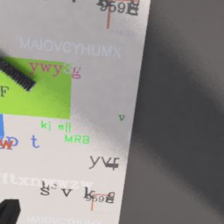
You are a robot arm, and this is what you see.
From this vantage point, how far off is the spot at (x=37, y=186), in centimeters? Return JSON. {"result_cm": 24}
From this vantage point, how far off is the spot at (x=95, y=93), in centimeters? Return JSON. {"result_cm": 21}
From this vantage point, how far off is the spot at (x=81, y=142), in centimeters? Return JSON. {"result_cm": 23}
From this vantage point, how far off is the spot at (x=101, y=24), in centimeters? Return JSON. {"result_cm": 19}
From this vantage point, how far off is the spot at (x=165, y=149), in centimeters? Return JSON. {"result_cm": 27}
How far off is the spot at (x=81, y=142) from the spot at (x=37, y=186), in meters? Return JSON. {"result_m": 0.05}
